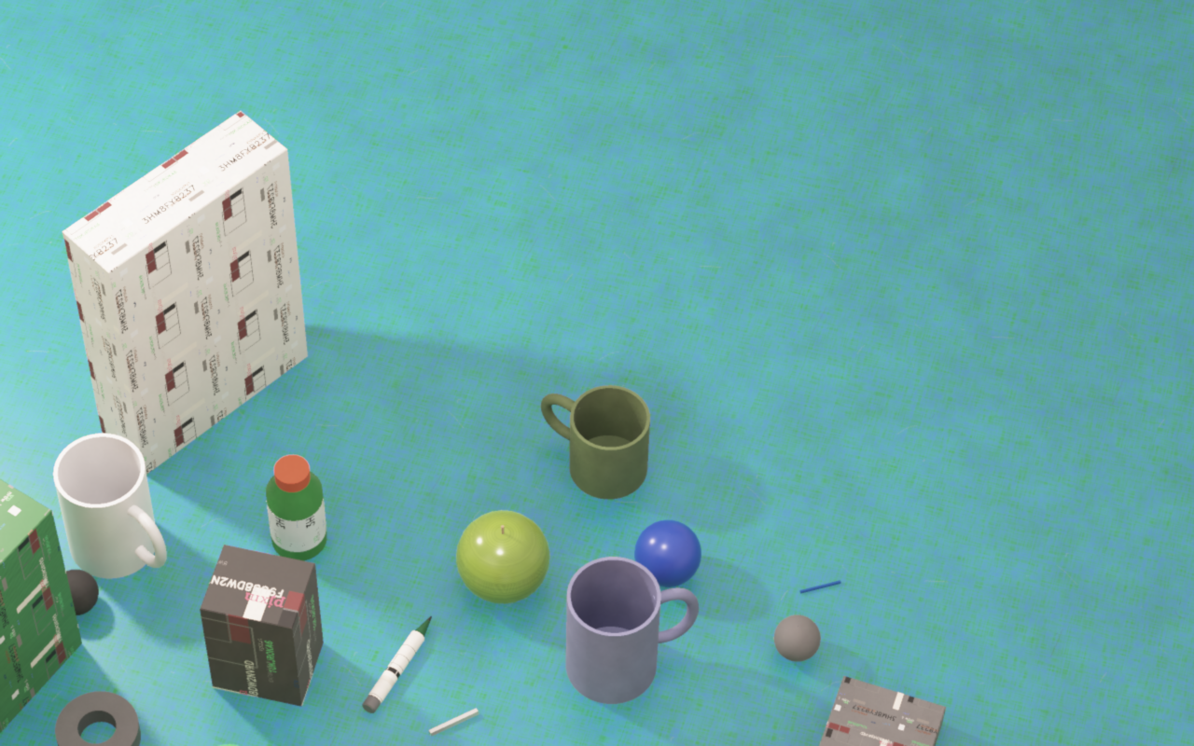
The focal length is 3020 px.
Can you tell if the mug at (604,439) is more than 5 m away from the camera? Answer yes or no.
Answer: No
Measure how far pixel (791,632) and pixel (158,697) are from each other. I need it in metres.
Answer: 0.54 m
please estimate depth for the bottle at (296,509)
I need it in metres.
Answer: 2.58 m
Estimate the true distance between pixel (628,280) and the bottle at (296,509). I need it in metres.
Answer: 0.43 m
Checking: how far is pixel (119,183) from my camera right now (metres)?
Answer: 2.89 m
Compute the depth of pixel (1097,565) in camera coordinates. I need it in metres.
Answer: 2.65 m
